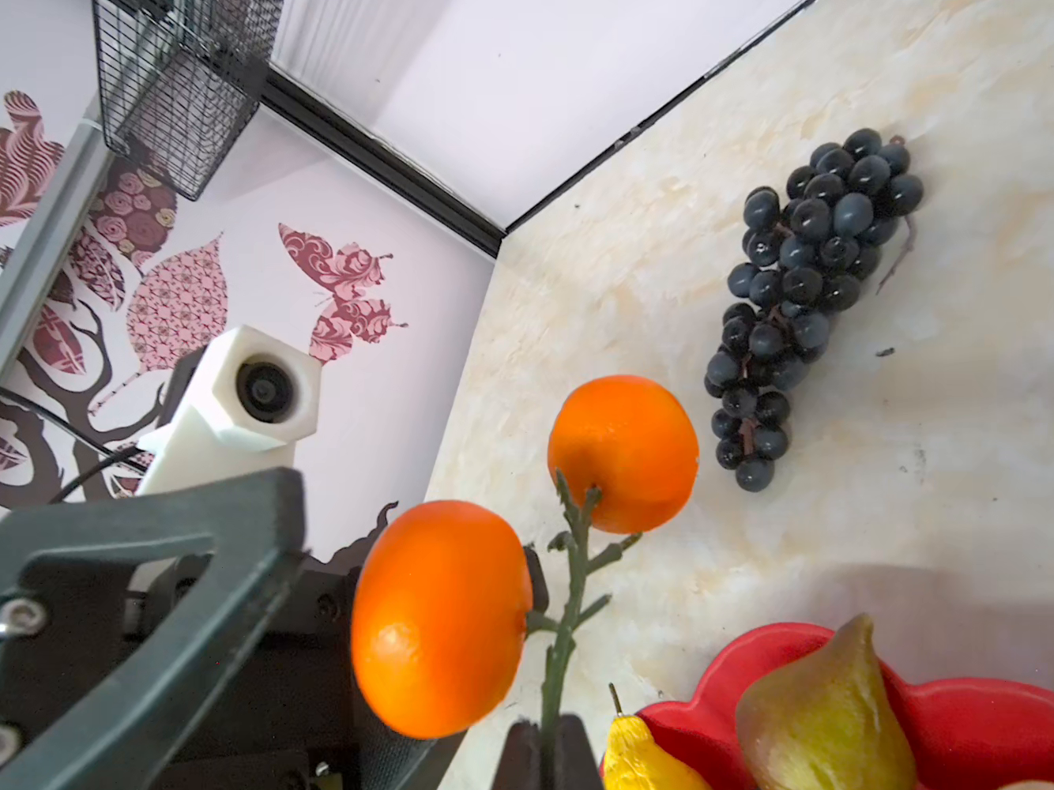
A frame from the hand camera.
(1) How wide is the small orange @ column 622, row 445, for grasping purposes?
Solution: My estimate is 3.8 cm.
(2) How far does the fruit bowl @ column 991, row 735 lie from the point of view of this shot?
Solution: About 15.7 cm from the camera.
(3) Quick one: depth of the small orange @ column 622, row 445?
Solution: 14.2 cm from the camera.
